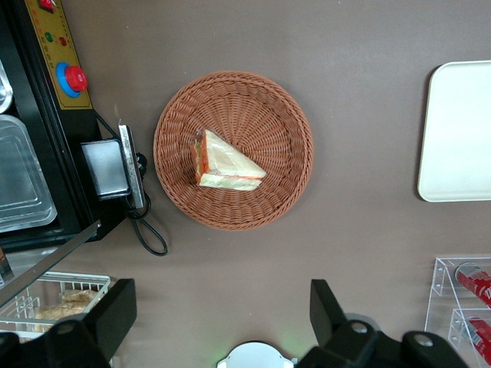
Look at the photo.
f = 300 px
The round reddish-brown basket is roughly 291 mm across.
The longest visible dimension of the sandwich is 135 mm.
